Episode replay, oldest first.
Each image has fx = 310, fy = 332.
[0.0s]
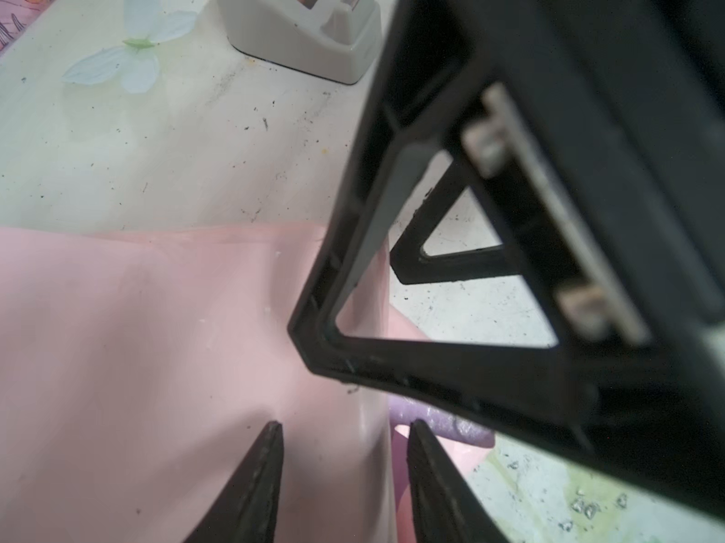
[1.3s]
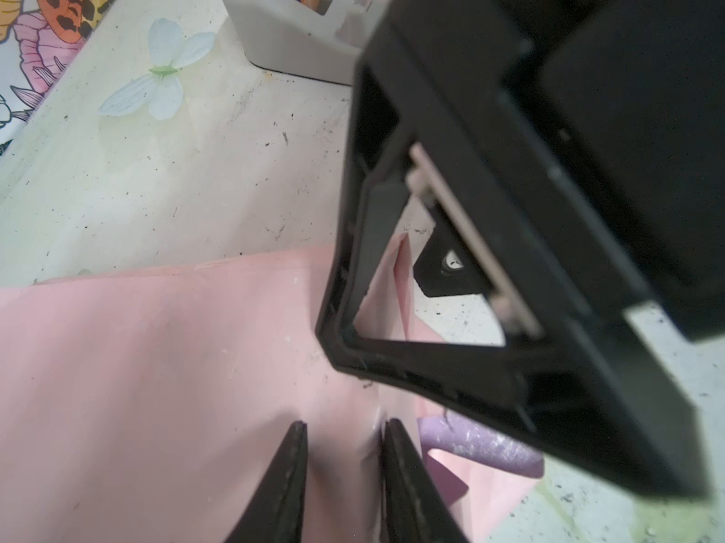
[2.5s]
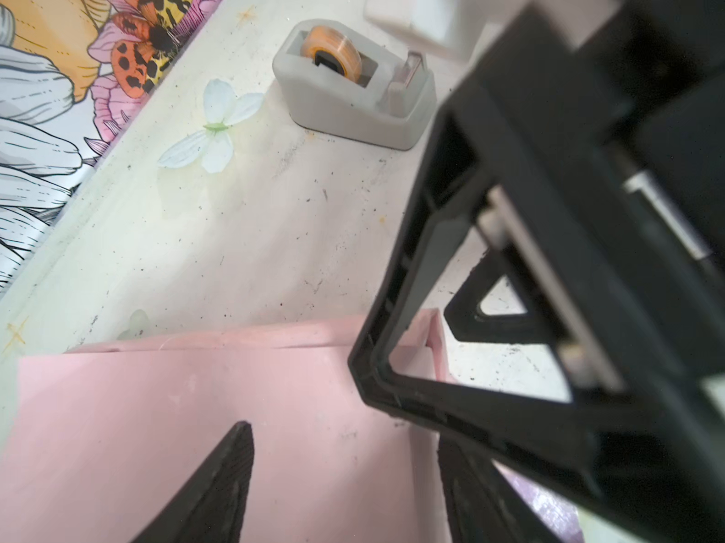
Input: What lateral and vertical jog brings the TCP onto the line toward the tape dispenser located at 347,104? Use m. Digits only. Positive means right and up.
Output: +0.003, +0.084
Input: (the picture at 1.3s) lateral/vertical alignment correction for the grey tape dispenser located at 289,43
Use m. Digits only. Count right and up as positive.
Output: -0.037, +0.120
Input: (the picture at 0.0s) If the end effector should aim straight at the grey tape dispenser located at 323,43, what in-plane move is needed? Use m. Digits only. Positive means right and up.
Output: -0.013, +0.120
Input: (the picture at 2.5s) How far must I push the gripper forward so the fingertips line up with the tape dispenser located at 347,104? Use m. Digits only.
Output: 0.185
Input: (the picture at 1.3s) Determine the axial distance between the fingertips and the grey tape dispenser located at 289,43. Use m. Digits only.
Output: 0.196
